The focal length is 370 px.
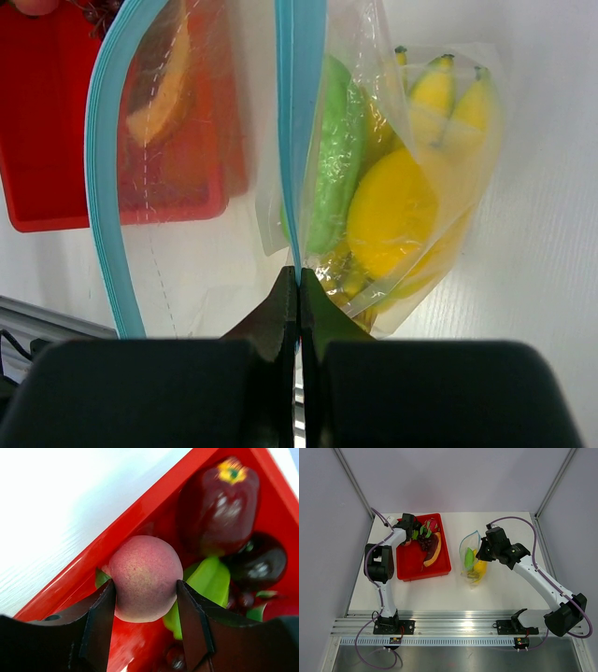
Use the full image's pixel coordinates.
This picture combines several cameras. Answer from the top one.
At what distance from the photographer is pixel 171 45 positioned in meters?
0.345

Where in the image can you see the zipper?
(301, 112)

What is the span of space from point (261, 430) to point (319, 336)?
3.1 cm

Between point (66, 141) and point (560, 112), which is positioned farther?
point (66, 141)

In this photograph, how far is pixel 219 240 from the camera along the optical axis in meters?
0.408

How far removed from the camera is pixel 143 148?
366mm

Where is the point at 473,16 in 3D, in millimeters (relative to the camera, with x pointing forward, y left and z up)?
(287, -135, 168)

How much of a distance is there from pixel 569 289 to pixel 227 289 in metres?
0.326

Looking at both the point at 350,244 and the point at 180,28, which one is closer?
the point at 350,244

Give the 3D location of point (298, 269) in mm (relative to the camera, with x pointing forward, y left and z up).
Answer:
(133, 2, -15)

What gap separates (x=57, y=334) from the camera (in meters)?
0.538

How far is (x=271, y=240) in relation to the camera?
1.273ft

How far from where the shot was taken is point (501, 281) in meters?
0.308

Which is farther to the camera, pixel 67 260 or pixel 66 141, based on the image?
pixel 67 260

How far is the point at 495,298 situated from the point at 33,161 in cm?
51.7

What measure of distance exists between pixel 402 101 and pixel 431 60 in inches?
2.89

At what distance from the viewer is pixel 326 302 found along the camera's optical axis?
0.105 m

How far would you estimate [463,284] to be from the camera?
1.047 ft
